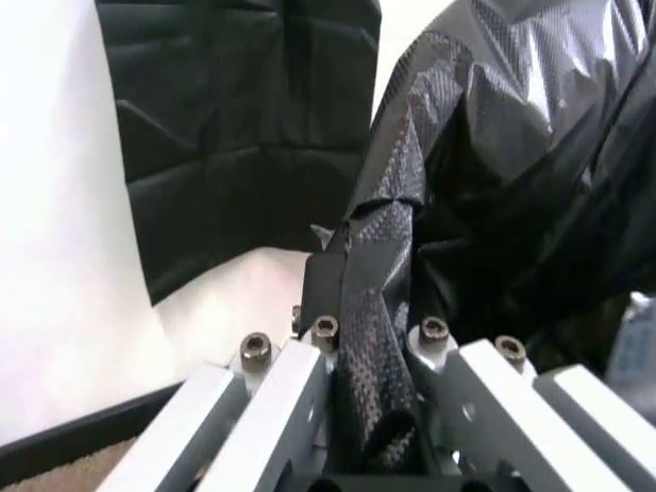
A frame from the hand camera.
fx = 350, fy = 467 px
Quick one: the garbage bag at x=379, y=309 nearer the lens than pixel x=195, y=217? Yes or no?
Yes.
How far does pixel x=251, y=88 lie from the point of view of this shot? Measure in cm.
~39.4 centimetres.
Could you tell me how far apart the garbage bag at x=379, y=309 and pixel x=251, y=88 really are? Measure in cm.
~34.9 centimetres.
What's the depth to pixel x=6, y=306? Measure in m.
~0.379 metres.
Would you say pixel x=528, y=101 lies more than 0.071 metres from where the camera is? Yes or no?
Yes.
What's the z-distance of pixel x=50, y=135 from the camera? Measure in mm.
~345 millimetres.
